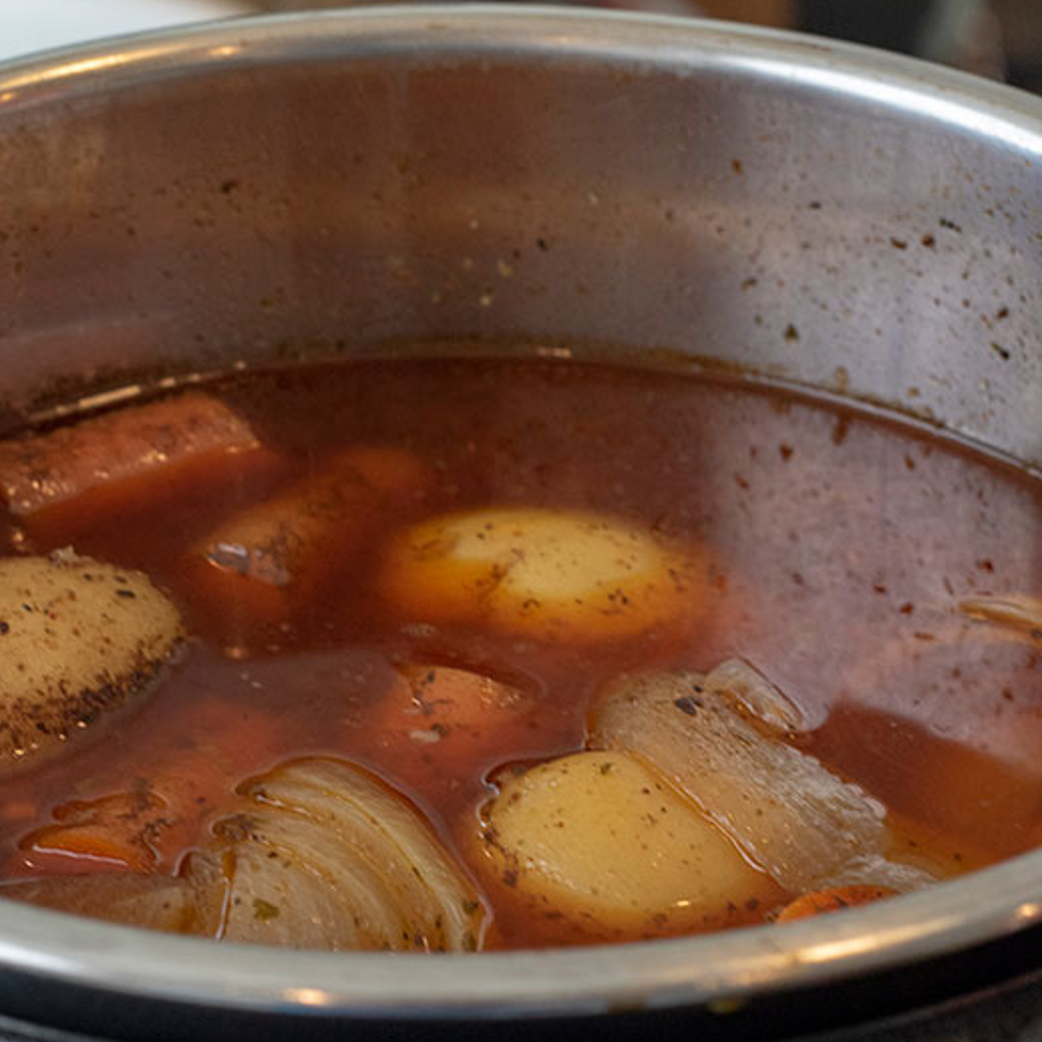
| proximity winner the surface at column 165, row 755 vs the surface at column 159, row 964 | The surface at column 159, row 964. |
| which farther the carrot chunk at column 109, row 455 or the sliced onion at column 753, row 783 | The carrot chunk. |
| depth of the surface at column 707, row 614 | 53.3 cm. |
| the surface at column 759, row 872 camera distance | 46.4 cm. |
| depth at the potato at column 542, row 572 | 53.5 cm. |
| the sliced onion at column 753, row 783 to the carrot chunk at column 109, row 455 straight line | 15.2 cm. |
